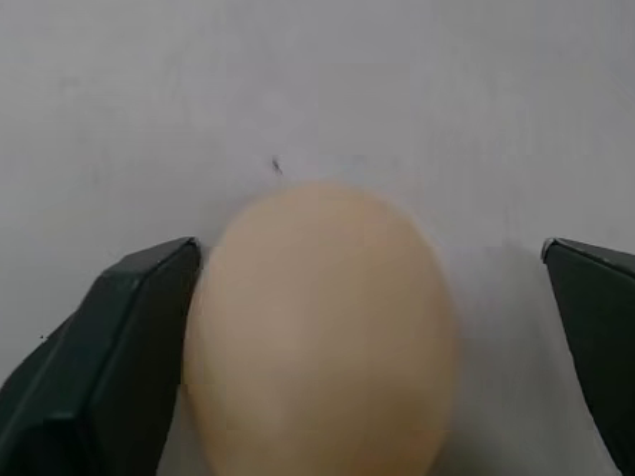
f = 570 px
the point at (532, 210) depth (from camera) (centimetres): 11.4
depth at the point at (489, 417) (centimetres): 9.4
proximity winner the point at (252, 119) vs the point at (492, 448): point at (492, 448)
the point at (217, 475) z distance from camera (centimetres): 7.7
